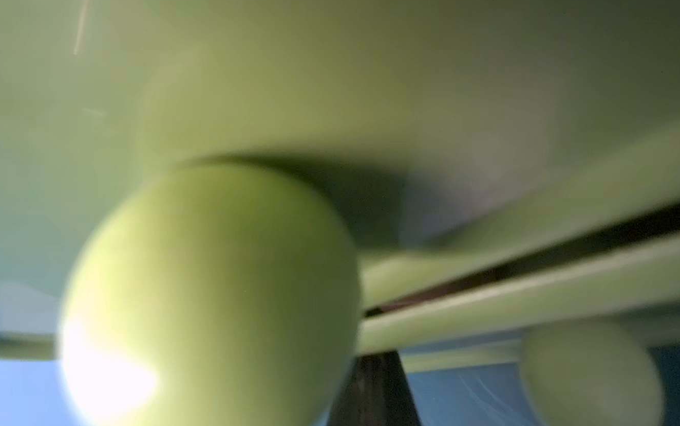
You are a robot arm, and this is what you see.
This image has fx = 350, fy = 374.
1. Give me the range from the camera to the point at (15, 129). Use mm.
Close to 46 millimetres.
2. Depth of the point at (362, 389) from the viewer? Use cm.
Somewhere near 8.5 centimetres.
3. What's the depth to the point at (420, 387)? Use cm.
Roughly 14.3 centimetres.
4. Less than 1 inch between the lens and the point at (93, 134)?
No
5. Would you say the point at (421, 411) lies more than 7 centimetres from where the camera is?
Yes
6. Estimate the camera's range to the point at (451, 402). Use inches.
It's roughly 5.1 inches from the lens.
